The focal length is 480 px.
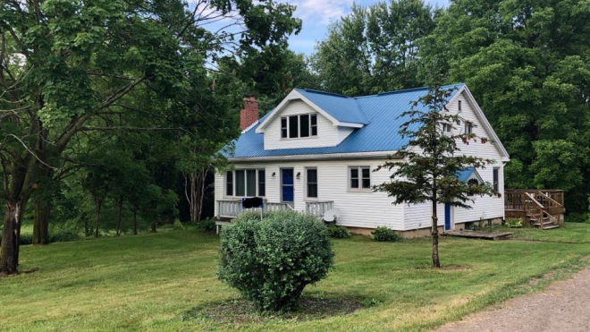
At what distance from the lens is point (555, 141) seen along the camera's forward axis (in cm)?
2711

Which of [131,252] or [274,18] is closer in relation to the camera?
[274,18]

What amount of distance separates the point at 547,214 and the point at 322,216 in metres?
10.9

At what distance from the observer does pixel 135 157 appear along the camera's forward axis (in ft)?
68.2

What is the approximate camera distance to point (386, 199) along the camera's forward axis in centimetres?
1838

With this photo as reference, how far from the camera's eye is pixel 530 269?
10.6 meters

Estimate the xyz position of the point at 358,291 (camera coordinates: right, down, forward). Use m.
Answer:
(1.17, 2.32, 8.96)

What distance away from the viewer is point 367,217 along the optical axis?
19.0 m

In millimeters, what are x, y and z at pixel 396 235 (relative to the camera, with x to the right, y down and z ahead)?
(3763, 2586, 17938)

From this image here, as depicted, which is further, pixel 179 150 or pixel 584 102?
pixel 584 102

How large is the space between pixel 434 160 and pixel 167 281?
272 inches

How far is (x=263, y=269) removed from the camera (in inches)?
286

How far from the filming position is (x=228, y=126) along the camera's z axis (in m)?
14.9

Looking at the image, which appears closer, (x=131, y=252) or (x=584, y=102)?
(x=131, y=252)

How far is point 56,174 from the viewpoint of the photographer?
61.9 feet

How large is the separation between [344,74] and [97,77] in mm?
27330

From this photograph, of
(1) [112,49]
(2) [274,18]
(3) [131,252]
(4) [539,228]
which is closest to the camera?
(1) [112,49]

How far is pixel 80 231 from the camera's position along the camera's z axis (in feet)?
102

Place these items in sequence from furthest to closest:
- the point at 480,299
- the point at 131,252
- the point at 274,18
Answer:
the point at 131,252, the point at 274,18, the point at 480,299

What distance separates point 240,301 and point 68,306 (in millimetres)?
3234

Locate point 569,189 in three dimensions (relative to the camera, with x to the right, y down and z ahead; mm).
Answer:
(15880, 1343, 27938)

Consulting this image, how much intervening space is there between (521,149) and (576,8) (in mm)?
8521

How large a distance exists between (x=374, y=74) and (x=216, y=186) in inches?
801
